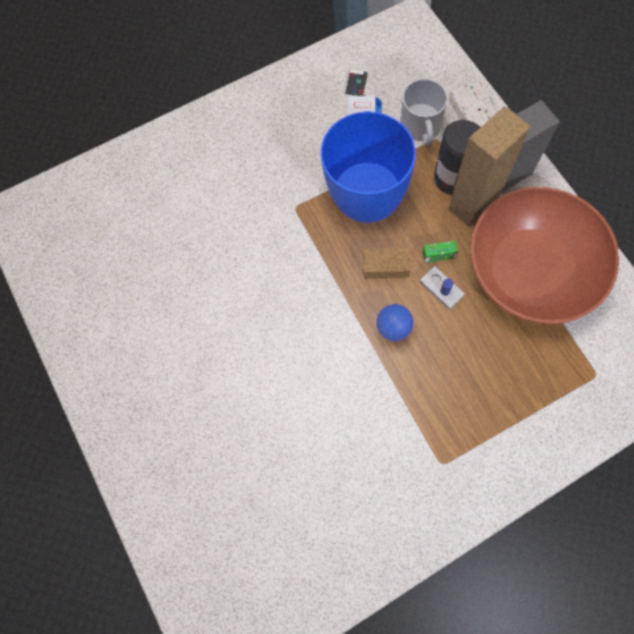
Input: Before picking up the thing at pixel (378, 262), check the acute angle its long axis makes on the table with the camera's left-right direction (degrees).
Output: 1
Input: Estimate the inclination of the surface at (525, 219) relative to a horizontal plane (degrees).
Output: 40
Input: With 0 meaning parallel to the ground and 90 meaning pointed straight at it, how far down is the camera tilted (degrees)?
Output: 72
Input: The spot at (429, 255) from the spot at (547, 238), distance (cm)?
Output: 20
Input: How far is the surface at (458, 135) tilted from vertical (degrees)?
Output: 90
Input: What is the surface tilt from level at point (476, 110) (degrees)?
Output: 0
